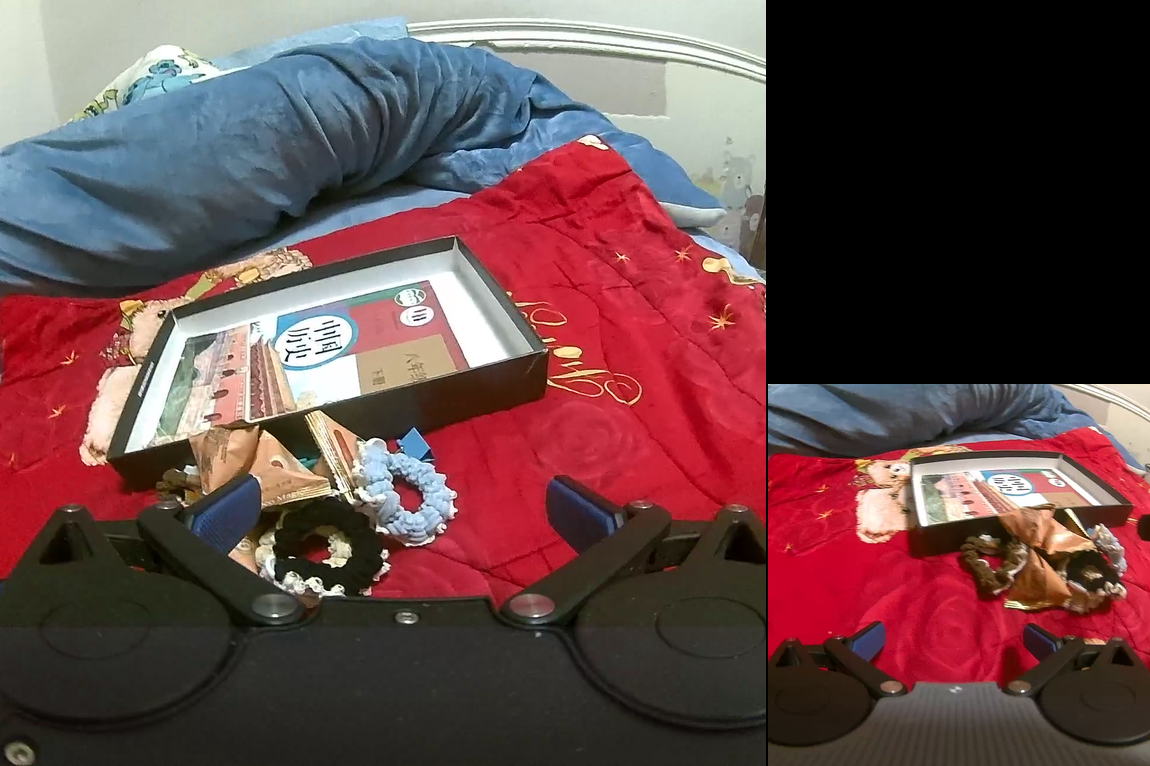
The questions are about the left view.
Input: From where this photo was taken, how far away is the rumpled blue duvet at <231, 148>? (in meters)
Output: The rumpled blue duvet at <231, 148> sits 0.521 meters from the camera.
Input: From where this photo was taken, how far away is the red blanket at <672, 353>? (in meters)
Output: The red blanket at <672, 353> sits 0.297 meters from the camera.
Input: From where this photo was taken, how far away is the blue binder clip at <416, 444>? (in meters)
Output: The blue binder clip at <416, 444> sits 0.280 meters from the camera.
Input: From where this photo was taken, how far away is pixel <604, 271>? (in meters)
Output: Pixel <604, 271> sits 0.392 meters from the camera.
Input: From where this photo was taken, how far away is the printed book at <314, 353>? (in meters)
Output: The printed book at <314, 353> sits 0.379 meters from the camera.
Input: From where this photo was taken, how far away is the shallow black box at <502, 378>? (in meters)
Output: The shallow black box at <502, 378> sits 0.276 meters from the camera.
